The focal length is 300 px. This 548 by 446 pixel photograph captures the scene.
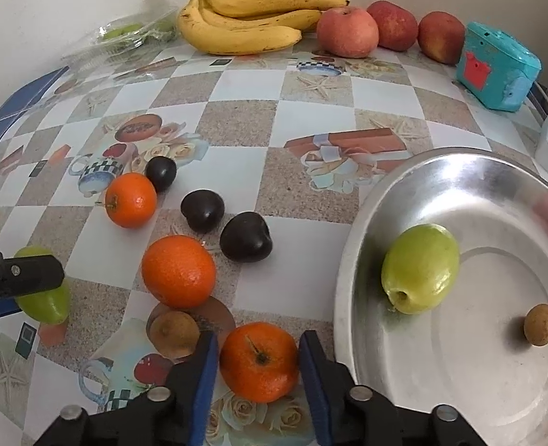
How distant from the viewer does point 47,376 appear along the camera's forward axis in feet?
0.43

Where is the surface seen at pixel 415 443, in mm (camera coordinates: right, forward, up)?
(42, 58, -59)

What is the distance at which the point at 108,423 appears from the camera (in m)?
0.06

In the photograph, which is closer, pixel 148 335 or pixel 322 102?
pixel 148 335

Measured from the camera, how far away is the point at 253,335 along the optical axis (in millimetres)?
118

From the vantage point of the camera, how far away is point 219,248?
0.18m

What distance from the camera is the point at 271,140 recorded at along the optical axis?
0.733 feet

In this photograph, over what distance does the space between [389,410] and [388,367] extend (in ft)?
0.23

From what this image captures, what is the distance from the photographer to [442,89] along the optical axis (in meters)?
0.27

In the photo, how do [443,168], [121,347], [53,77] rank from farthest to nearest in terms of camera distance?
1. [53,77]
2. [443,168]
3. [121,347]

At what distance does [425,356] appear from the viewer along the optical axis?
13.0 centimetres

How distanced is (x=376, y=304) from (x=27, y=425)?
9.52 inches

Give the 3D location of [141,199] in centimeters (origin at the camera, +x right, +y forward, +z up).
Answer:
(-8.2, 17.1, 1.7)

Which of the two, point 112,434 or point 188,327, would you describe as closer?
point 112,434

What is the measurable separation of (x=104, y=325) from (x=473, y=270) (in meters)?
0.24

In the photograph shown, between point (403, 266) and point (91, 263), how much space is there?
0.20 metres

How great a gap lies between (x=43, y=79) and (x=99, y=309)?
2.115ft

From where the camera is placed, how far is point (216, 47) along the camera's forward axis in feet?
1.03

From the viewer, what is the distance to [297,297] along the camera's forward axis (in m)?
0.15

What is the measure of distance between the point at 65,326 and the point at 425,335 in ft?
0.73

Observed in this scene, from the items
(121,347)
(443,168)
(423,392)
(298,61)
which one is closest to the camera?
(423,392)

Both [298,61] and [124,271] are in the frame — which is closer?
[124,271]

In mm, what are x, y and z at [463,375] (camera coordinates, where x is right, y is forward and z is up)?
(108, 121, -79)
